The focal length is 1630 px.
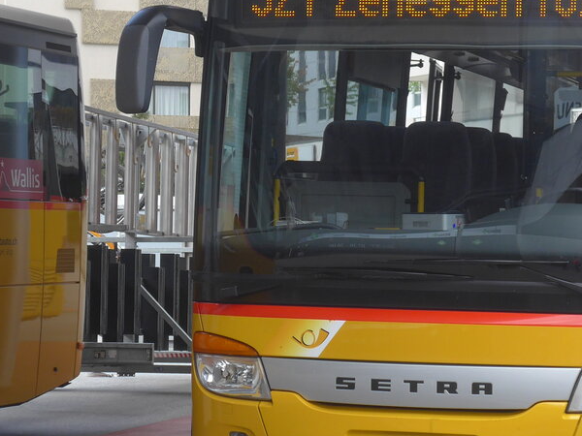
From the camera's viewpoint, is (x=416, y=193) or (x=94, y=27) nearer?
(x=416, y=193)

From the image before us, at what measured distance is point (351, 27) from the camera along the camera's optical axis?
8541mm

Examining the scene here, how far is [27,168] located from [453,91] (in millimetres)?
5441

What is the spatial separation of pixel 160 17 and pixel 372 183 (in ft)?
4.60

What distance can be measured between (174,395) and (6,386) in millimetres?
6218

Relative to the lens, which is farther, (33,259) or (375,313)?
(33,259)

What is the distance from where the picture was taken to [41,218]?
43.1 ft

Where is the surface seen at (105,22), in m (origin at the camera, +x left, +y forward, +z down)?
(5.74, 50.84, -6.05)

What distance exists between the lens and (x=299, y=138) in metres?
8.51

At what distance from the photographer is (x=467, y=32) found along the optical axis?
8407 millimetres

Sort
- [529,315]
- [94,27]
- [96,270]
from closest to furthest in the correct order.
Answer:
1. [529,315]
2. [96,270]
3. [94,27]

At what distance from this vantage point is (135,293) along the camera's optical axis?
658 inches

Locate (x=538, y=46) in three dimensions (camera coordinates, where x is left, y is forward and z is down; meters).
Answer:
(-1.27, 8.27, -0.88)

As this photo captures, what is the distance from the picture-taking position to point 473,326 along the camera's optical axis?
8.09m

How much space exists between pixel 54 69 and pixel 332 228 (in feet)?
18.9

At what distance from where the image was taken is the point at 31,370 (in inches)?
516

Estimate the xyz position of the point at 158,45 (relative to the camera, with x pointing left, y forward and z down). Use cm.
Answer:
(68, 841, -89)

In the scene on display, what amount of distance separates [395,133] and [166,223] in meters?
10.8

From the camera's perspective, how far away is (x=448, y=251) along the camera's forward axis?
8.17 meters

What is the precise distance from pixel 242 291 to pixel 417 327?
0.96 m

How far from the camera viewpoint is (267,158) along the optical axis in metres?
8.56

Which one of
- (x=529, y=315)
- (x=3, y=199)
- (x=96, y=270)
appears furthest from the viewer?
(x=96, y=270)

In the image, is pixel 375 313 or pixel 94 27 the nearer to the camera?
pixel 375 313
